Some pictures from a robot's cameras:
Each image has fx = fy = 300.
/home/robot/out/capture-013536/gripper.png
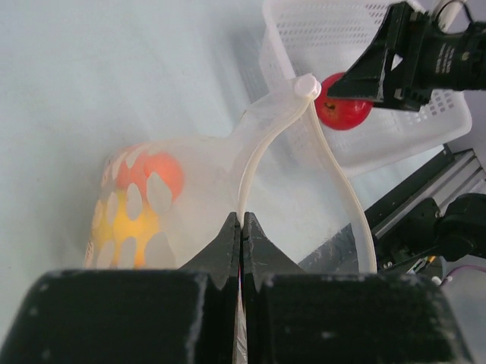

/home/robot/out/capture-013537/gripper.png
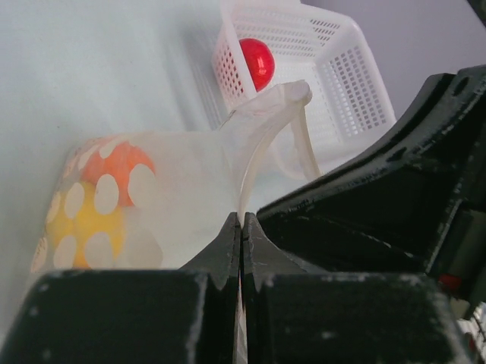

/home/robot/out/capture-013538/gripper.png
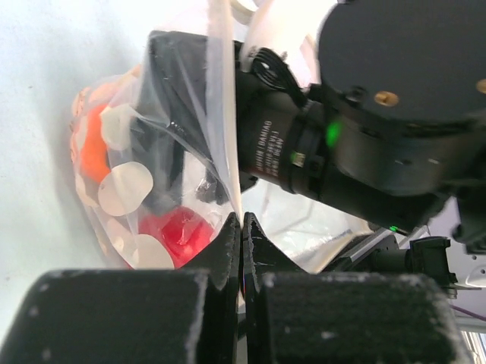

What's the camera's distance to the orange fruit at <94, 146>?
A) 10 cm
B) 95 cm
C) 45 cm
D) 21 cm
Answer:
D
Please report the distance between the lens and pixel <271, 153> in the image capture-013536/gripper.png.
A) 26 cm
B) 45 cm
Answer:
B
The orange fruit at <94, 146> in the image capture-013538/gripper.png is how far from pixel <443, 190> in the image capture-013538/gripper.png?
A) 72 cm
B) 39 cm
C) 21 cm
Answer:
C
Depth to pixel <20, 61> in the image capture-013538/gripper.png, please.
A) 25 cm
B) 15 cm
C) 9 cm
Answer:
A
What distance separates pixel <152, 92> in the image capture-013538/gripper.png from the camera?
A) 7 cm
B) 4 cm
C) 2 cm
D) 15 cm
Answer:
D
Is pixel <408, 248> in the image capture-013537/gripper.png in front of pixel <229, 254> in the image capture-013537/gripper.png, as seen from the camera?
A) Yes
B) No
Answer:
B
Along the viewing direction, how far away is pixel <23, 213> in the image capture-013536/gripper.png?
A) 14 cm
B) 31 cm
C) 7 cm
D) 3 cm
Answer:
B
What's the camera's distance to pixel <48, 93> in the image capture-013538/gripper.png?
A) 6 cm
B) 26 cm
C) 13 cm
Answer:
B
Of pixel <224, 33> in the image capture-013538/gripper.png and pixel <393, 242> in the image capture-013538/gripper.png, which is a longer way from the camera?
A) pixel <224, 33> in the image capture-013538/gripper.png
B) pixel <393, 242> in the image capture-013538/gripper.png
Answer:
B
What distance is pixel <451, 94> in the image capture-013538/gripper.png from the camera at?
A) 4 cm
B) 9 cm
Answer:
B
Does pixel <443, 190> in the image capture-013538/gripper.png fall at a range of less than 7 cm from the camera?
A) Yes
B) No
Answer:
B
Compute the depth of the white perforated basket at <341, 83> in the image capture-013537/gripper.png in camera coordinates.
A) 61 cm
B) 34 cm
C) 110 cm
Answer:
A
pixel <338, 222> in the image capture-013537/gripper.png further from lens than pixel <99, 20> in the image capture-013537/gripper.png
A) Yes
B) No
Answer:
B
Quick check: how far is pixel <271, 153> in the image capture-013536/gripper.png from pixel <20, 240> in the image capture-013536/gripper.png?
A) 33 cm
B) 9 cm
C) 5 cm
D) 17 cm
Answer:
A
